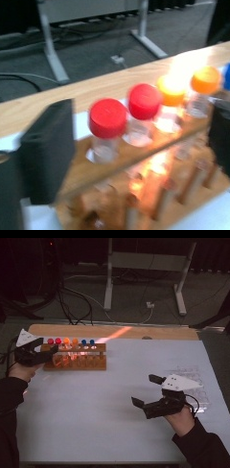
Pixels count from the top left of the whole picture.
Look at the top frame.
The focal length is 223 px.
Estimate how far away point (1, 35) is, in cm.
183.4
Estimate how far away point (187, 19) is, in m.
2.226
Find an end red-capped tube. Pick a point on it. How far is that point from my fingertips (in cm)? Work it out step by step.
Where the fingertips would meet: at (140, 122), depth ≈ 11.4 cm
End red-capped tube: at (107, 119), depth ≈ 11.5 cm
Forward = object depth - fingertip depth = 11.5 - 11.4 = 0.1 cm
Right of the fingertips ≈ -1.7 cm
Down from the fingertips ≈ -0.2 cm
Straight-line distance = √(forward² + right² + down²) = √(0.1² + (-1.7)² + (-0.2)²) = 1.7 cm
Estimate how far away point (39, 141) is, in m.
0.066
